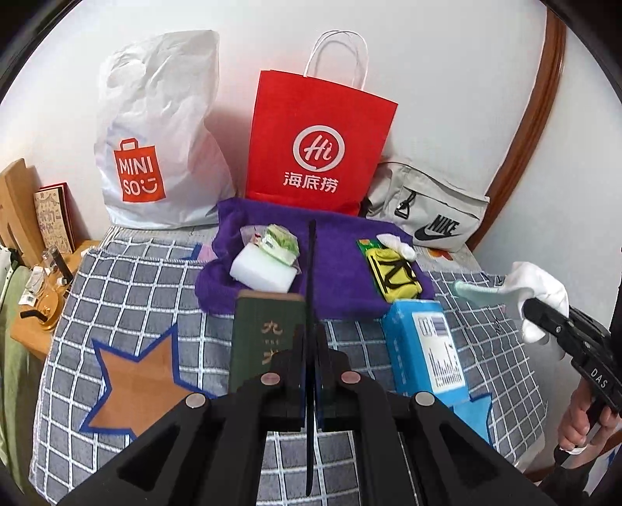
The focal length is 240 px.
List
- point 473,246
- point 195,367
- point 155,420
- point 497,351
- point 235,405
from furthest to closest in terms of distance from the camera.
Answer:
1. point 473,246
2. point 497,351
3. point 195,367
4. point 155,420
5. point 235,405

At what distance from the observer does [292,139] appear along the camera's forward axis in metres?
0.345

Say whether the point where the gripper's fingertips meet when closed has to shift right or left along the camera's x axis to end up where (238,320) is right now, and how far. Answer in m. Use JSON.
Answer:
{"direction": "left", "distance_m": 0.070}

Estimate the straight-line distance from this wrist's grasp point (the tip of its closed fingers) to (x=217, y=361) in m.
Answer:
0.176

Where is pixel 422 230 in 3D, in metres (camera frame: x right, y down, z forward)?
(0.255, -0.089, 0.482)

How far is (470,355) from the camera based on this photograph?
1.076 ft

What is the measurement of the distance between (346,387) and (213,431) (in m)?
0.049

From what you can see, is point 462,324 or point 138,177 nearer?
point 138,177

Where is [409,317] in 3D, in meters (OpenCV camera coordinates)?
(0.136, 0.062, 0.294)

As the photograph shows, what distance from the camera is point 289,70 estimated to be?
33.6 centimetres

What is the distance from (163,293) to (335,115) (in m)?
0.371

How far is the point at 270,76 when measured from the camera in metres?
0.263

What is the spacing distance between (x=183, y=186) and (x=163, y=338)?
8.33 inches

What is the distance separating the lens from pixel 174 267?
32.6 cm

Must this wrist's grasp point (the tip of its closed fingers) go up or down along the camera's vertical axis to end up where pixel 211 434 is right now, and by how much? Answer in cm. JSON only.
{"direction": "down", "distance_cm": 1.9}

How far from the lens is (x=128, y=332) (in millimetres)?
240

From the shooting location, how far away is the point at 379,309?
328 millimetres

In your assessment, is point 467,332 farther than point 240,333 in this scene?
Yes

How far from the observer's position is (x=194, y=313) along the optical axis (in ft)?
0.936

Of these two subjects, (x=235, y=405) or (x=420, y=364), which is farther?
(x=420, y=364)

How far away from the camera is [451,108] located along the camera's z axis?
0.404 m

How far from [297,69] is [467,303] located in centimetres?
59.3

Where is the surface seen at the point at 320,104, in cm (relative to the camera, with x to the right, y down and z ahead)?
(2.1, -25.5, 30.4)

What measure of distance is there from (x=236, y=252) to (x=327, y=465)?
1.000ft

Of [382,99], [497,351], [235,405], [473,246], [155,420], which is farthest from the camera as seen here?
[473,246]

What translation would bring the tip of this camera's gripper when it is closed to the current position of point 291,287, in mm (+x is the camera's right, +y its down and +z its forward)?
(-22, -10, 214)

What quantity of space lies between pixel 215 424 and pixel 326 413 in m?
0.037
